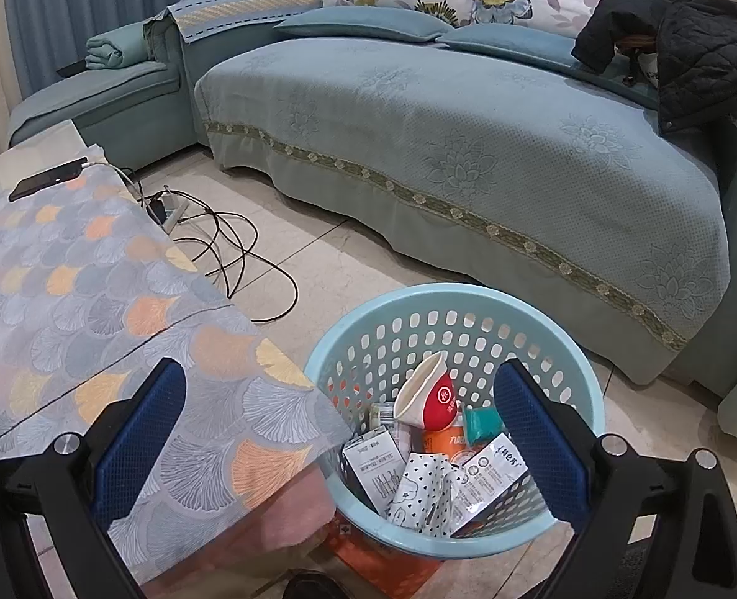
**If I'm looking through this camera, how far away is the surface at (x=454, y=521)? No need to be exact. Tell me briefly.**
Looking through the camera, the surface at (x=454, y=521) is about 13 inches away.

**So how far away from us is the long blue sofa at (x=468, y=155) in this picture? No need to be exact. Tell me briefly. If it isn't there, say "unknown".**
The long blue sofa at (x=468, y=155) has a depth from the camera of 25 inches.

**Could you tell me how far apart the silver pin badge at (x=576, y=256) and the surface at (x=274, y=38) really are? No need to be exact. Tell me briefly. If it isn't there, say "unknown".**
unknown

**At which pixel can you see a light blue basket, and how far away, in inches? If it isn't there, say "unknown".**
(x=560, y=335), 14 inches

